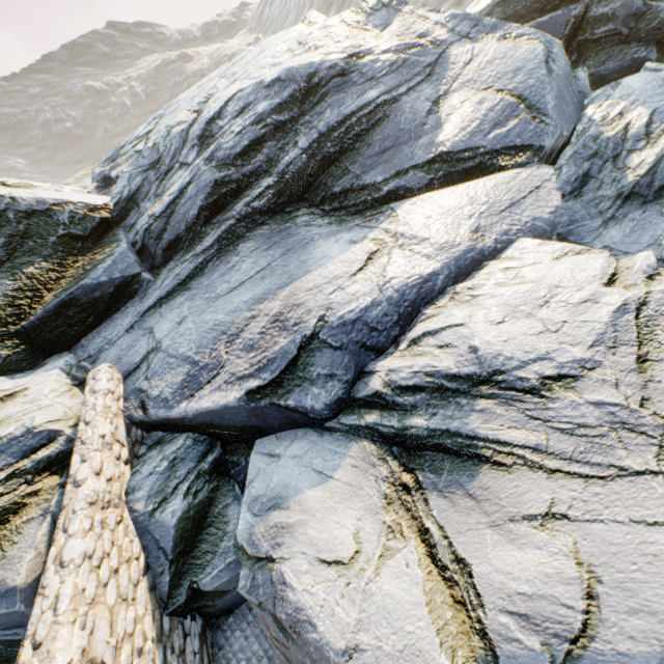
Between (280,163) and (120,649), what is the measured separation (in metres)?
9.77

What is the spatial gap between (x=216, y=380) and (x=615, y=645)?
563 cm

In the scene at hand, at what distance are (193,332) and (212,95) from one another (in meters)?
9.72

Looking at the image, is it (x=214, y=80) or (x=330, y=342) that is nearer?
(x=330, y=342)

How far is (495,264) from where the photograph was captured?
5500 mm

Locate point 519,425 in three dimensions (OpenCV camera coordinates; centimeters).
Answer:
(206, 103, 364)

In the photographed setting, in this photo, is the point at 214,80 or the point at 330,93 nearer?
the point at 330,93

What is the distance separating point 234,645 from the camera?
17.5ft

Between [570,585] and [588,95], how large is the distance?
12.0 metres

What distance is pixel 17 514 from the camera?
506cm

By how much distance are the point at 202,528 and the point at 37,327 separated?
6838 millimetres

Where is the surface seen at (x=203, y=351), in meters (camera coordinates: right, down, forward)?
(-2.52, 0.38, 6.53)

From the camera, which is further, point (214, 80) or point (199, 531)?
point (214, 80)

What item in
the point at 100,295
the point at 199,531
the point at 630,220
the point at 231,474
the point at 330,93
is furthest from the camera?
the point at 330,93

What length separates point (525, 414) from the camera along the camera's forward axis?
3.66 meters

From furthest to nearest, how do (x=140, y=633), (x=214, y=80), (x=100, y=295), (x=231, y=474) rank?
1. (x=214, y=80)
2. (x=100, y=295)
3. (x=231, y=474)
4. (x=140, y=633)

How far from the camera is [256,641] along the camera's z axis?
5277 mm

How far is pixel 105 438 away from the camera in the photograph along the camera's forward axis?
575cm

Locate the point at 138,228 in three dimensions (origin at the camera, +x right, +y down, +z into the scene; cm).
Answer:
(-571, -305, 980)

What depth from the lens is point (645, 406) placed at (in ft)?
10.3

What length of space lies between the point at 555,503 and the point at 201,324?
660 centimetres

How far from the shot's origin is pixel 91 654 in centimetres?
356

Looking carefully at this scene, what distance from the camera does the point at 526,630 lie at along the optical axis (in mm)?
2713
